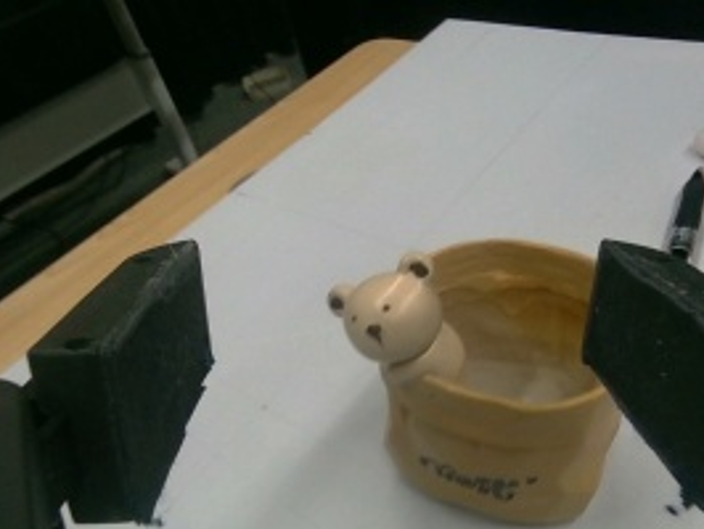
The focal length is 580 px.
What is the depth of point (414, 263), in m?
0.153
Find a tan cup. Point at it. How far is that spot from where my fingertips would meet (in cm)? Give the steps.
Where the fingertips would meet: pixel (394, 293), depth ≈ 10.8 cm
Tan cup: pixel (501, 432), depth ≈ 15.9 cm
Forward = object depth - fingertip depth = 15.9 - 10.8 = 5.1 cm
Right of the fingertips ≈ 3.2 cm
Down from the fingertips ≈ 3.6 cm
Total distance = sqrt(forward^2 + right^2 + down^2) = sqrt(5.1^2 + 3.2^2 + 3.6^2) = 7.0 cm
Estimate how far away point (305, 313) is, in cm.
30.2
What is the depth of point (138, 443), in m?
0.079
